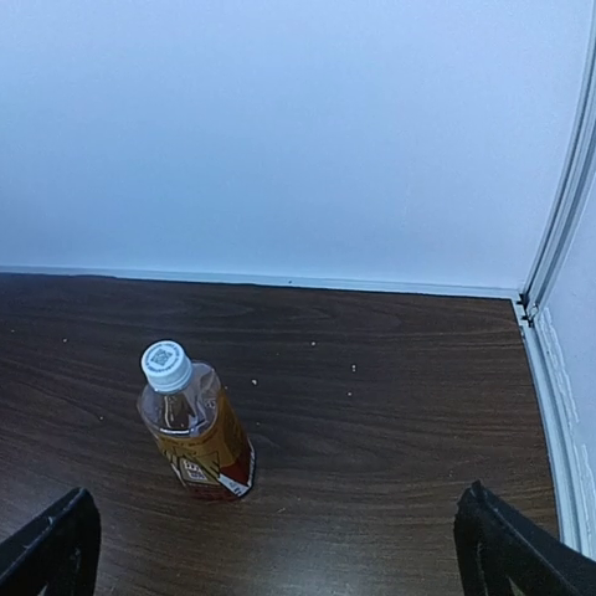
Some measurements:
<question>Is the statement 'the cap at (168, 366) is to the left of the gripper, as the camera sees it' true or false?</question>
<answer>true</answer>
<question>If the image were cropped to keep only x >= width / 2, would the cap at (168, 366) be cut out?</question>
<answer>yes</answer>
